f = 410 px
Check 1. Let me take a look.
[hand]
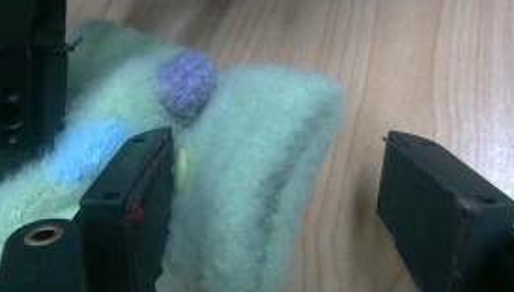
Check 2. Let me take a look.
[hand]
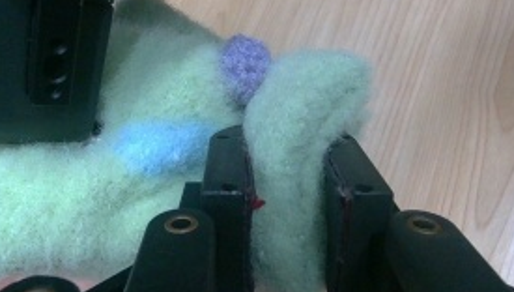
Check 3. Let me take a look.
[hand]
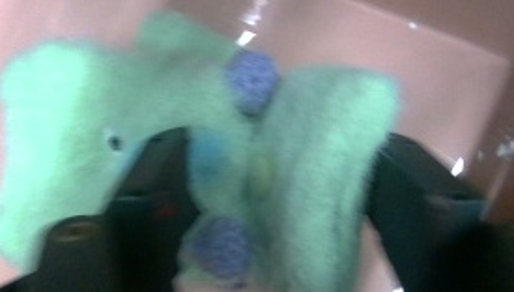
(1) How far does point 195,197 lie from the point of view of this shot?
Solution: approximately 9.5 centimeters
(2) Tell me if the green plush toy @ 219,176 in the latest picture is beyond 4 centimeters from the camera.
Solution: yes
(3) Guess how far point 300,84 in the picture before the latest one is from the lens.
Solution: approximately 9.1 centimeters
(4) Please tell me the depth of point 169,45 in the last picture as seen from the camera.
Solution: approximately 11.1 centimeters
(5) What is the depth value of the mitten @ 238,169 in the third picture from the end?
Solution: approximately 8.7 centimeters
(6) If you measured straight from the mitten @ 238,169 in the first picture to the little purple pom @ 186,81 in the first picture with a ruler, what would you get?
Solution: approximately 2.7 centimeters
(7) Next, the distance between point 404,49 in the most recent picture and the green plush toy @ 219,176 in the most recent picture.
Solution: approximately 8.9 centimeters
